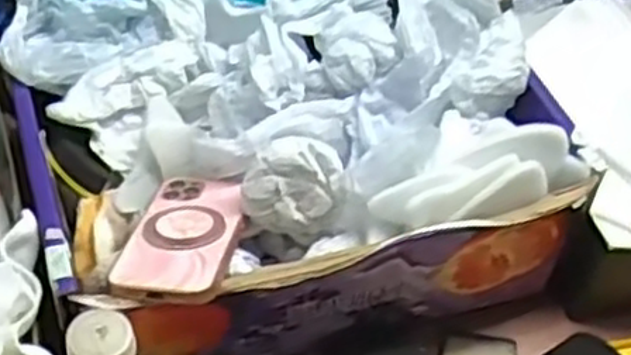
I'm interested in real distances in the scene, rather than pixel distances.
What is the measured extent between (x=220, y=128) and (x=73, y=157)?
0.111m

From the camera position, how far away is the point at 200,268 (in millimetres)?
619

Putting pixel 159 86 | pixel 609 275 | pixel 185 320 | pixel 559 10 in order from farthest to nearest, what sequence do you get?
1. pixel 559 10
2. pixel 609 275
3. pixel 159 86
4. pixel 185 320

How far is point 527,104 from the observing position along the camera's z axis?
0.760 m

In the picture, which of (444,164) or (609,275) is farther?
(609,275)

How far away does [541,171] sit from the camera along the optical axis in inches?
26.99

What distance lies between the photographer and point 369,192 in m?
0.673

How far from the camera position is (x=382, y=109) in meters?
0.716

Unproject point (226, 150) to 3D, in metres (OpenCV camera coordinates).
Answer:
(-0.067, -0.020, 0.709)

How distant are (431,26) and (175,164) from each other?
21.7cm

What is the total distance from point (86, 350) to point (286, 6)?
0.311 m

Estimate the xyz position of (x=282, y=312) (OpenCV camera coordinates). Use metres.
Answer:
(-0.024, 0.098, 0.690)

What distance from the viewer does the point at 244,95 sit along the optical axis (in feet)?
2.321

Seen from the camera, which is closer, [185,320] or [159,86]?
[185,320]

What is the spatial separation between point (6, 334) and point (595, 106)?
57.8cm

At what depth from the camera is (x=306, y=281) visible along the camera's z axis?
641 millimetres

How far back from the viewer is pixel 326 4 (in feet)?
2.434

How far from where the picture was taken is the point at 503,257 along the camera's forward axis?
28.84 inches

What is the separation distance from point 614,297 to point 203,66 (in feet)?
1.321

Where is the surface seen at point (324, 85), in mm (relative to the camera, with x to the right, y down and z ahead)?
(6, -69, 728)

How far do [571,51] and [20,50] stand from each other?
1.654ft

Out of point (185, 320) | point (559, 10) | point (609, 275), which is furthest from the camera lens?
point (559, 10)
